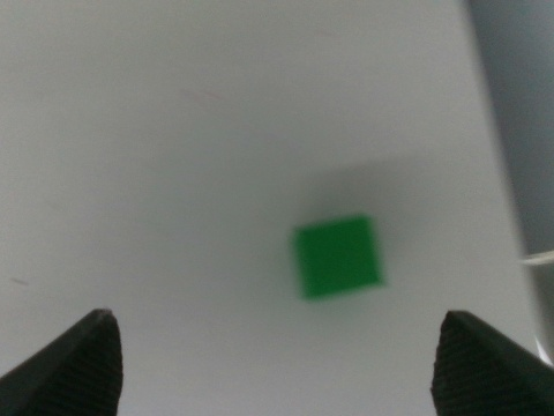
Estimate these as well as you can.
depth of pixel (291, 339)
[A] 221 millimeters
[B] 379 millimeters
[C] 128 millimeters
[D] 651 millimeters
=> [B]
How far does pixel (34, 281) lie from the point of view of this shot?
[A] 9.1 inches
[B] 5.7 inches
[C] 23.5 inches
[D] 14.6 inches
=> [D]
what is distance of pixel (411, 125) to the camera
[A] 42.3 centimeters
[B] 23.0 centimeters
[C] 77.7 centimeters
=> [A]
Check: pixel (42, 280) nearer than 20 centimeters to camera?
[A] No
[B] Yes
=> [A]
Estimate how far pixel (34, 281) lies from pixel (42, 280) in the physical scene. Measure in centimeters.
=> 0.6 centimeters
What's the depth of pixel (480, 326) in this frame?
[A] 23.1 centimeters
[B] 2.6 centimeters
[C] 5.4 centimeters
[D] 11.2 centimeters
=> [D]
